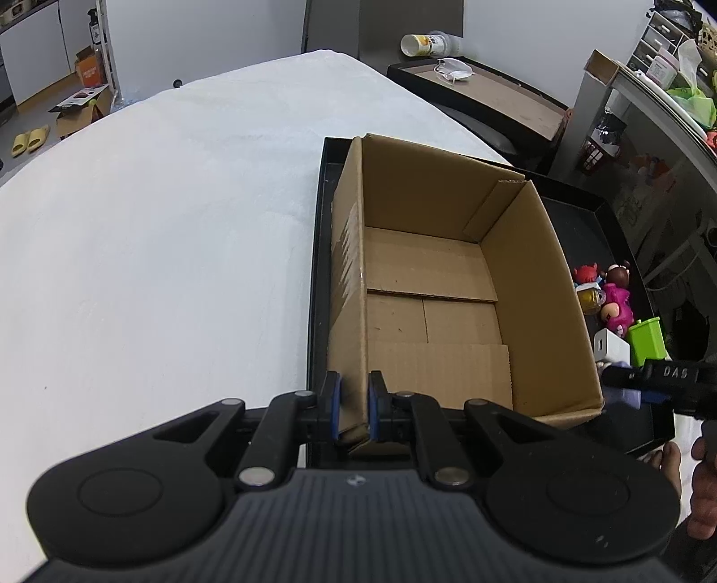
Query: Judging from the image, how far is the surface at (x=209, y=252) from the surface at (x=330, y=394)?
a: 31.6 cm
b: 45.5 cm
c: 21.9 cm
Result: c
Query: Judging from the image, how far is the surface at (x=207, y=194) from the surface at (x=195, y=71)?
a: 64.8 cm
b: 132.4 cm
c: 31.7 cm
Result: b
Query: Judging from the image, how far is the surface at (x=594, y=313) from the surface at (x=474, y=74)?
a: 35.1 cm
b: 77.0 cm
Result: b
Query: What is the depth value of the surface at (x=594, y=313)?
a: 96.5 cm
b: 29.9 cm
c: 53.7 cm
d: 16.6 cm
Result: b
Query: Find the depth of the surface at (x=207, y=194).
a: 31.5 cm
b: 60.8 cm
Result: a
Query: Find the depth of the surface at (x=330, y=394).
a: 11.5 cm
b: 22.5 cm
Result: a
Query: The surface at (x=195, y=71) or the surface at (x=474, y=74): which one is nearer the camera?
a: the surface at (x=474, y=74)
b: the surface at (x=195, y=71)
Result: a
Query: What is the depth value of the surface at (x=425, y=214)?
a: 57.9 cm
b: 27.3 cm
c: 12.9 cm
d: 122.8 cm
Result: b
